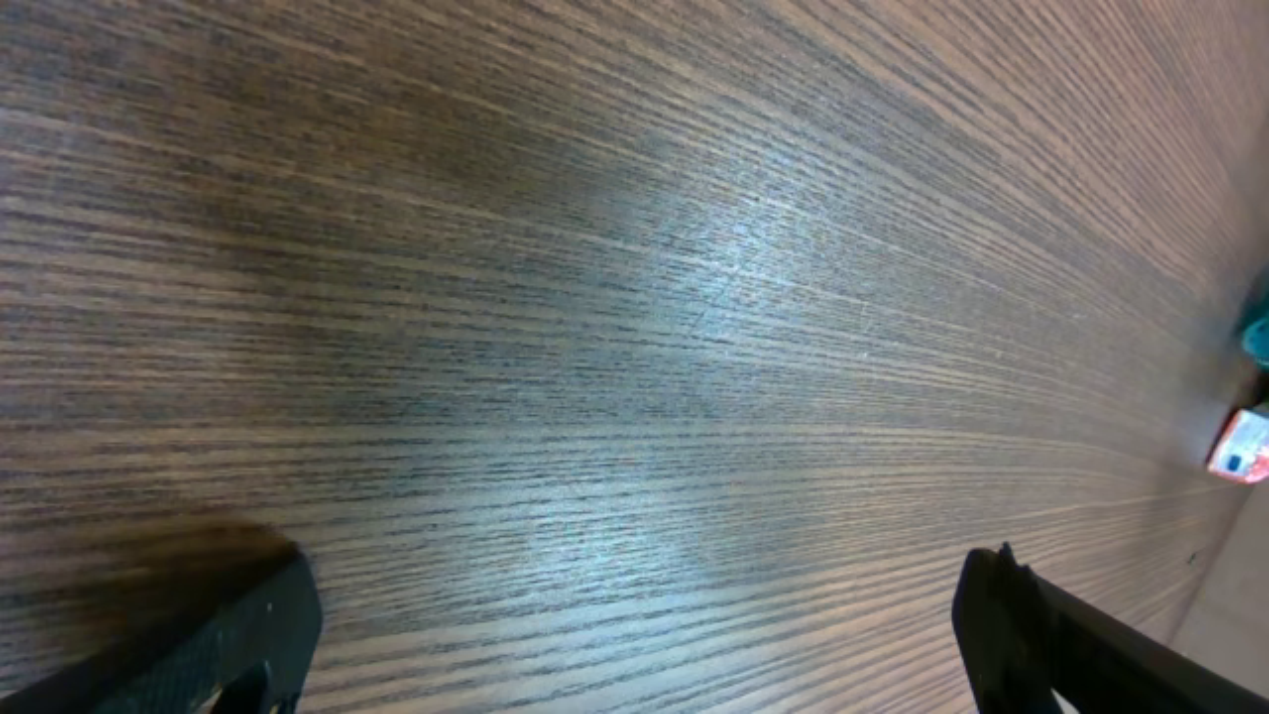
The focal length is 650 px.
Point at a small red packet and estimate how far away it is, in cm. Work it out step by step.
Pixel: (1240, 455)
Edges: (1238, 411), (1238, 480)
Span in pixels = 480 - 411 = 69 px
True span: about 5.5 cm
Distance = focal length * true span / span in pixels = 650 * 5.5 / 69 = 51.8 cm
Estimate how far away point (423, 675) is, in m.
0.117
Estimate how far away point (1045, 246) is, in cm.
20.7
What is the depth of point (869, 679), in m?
0.243
